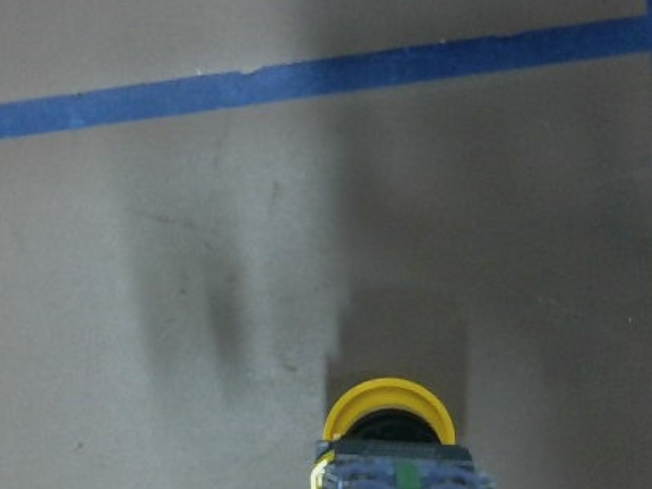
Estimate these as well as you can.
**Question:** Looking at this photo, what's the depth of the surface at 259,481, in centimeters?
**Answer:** about 21.7 cm

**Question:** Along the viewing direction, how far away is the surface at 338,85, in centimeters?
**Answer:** about 20.4 cm

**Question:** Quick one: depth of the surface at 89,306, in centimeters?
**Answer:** about 21.2 cm

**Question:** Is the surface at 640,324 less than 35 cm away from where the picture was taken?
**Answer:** yes

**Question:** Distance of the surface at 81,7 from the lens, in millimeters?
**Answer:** about 203 mm

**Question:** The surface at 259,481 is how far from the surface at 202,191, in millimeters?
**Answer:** about 88 mm

